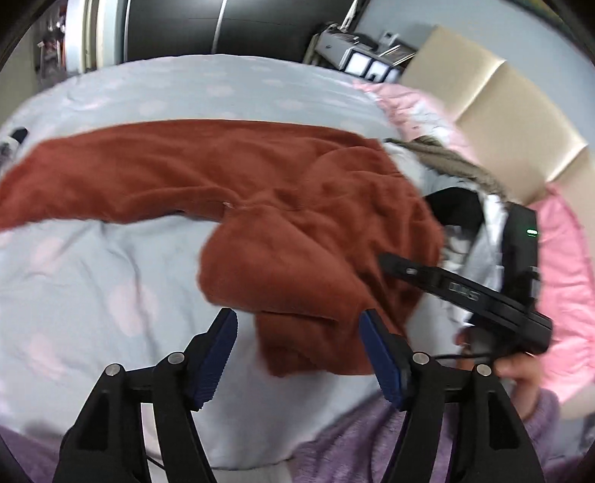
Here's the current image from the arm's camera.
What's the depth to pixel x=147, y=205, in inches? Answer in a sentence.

The distance between the lens and pixel x=147, y=205 is 10.3 in.

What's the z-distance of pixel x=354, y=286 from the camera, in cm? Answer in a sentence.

The range from the camera to pixel x=354, y=286 is 22.5 cm.

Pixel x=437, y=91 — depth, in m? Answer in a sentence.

Pixel x=437, y=91 has a depth from the camera of 0.782 m.

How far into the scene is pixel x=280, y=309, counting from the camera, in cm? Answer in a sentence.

The estimated depth of pixel x=280, y=309 from the camera is 21.5 cm.

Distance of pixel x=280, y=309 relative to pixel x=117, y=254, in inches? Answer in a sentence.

Pixel x=117, y=254 and pixel x=280, y=309 are 8.3 in apart.

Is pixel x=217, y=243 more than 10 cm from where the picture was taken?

yep

